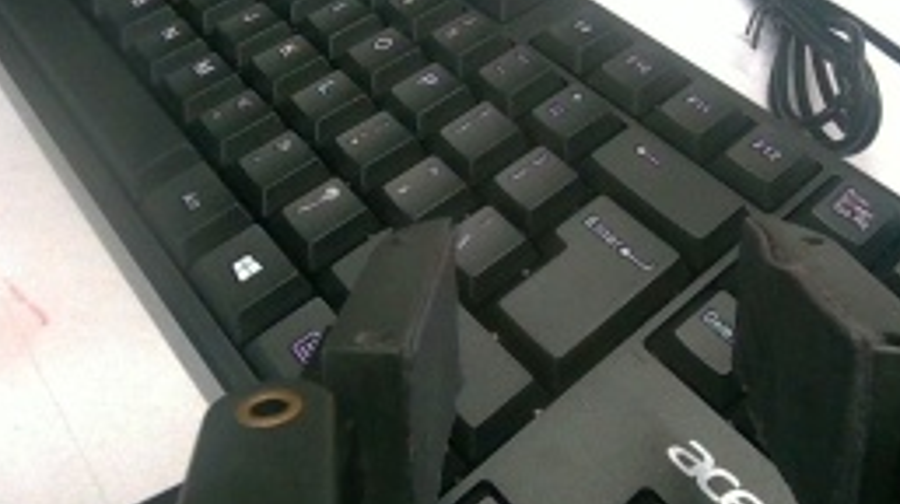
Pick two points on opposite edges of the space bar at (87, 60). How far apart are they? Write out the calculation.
True span ≈ 1.7 cm
Opposite edges: (53, 88), (108, 45)
Span in pixels = √((108 - 53)² + (88 - 45)²) = 70 px
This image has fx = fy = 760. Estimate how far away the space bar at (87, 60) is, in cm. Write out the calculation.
Distance from the camera = focal length · true span / span in pixels = 760 · 1.7 / 70 = 18.5 cm
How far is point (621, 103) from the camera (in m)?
0.18
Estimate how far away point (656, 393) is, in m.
0.14
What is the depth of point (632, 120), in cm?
17.0
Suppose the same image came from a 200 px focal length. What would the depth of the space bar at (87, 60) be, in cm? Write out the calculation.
Distance from the camera = focal length · true span / span in pixels = 200 · 1.7 / 70 = 4.9 cm
